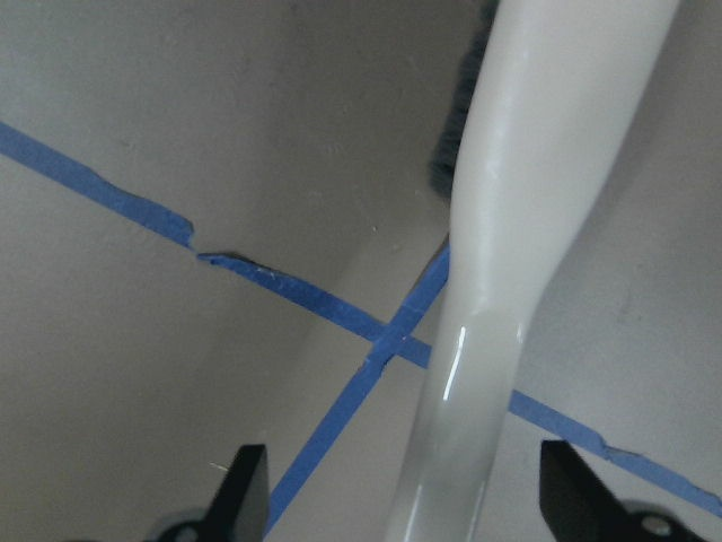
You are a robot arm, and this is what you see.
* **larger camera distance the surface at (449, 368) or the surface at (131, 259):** surface at (131, 259)
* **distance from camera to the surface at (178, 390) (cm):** 20.8
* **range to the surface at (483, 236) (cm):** 13.4
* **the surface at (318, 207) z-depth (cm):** 18.2
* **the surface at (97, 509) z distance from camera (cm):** 23.1
